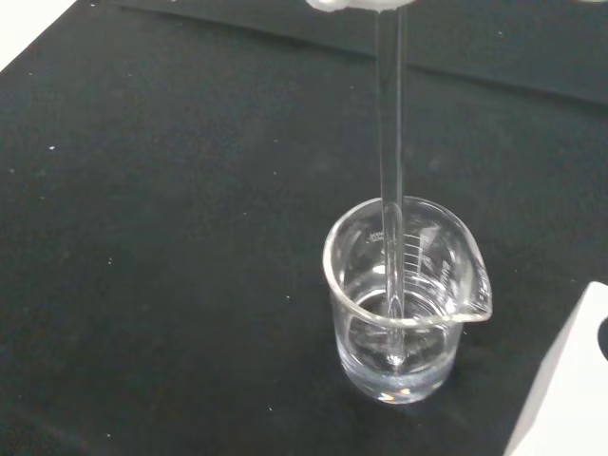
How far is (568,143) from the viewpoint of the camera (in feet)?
1.33

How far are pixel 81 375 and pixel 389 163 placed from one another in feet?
0.79

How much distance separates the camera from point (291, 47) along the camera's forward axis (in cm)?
49.2

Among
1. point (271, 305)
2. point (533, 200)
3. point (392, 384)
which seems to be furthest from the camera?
point (533, 200)

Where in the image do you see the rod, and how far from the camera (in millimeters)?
(389, 142), 417 millimeters

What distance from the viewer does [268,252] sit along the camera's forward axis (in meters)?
0.38

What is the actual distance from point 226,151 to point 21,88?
7.81 inches

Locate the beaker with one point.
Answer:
(418,313)

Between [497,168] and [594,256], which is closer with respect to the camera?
[594,256]

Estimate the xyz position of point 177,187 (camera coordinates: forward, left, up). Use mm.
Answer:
(414, 92, 29)

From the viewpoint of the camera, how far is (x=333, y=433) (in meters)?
0.31

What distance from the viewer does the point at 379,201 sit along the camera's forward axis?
0.900 ft

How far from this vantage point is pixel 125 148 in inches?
17.31

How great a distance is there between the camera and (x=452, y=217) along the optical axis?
263mm

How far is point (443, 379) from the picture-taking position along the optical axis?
309mm

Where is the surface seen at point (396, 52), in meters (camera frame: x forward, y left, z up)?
(0.474, -0.073, 0.144)

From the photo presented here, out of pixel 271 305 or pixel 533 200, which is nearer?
pixel 271 305

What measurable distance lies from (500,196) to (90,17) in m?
0.40

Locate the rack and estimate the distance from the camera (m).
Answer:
(570, 389), 0.234 m

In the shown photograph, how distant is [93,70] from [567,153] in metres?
0.38
